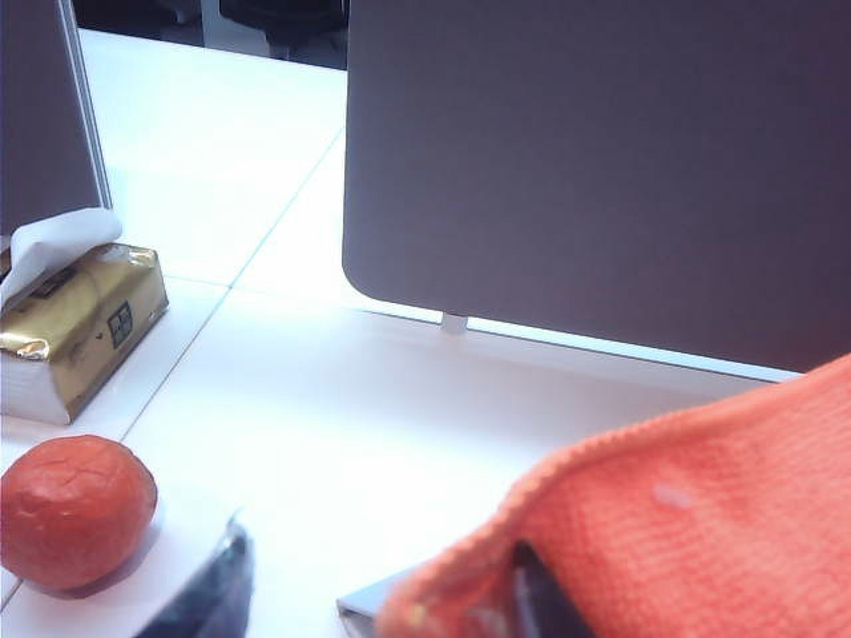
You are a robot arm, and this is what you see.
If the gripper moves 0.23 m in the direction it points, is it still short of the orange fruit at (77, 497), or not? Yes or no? no
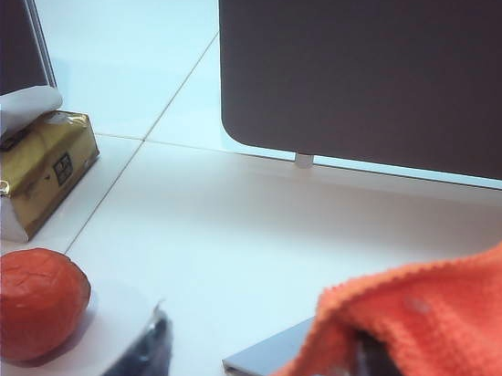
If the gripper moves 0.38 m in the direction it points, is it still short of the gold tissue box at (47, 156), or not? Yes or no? no
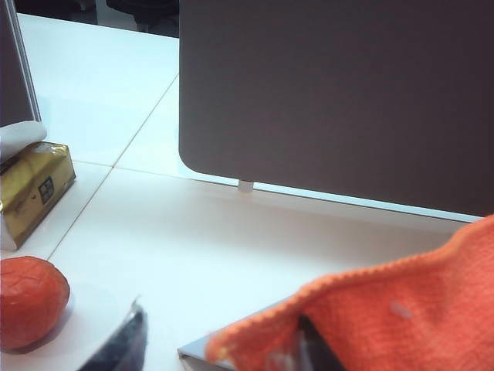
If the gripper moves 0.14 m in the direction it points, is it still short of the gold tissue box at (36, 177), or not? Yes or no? yes
